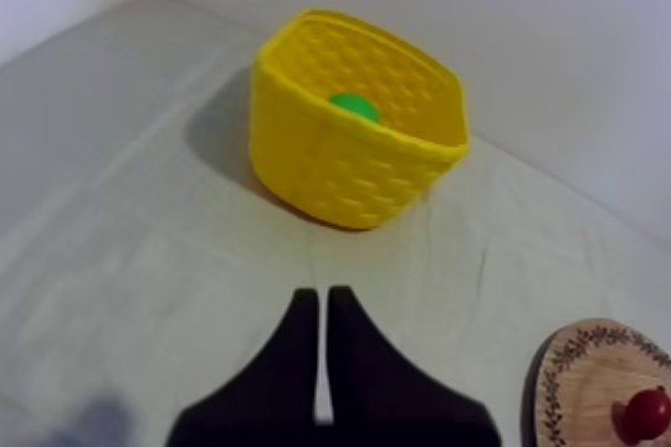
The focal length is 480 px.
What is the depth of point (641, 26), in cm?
50.8
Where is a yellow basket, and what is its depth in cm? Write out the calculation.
Location: (344, 165)
Edges: (252, 68), (439, 175)
Apparent size = √((439 − 252)² + (175 − 68)²) = 215 px
Actual size ≈ 17.7 cm
Distance from the camera = focal length × actual size / apparent size = 480 × 17.7 / 215 = 39.5 cm
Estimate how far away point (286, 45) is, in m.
0.456
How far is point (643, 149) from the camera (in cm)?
60.3
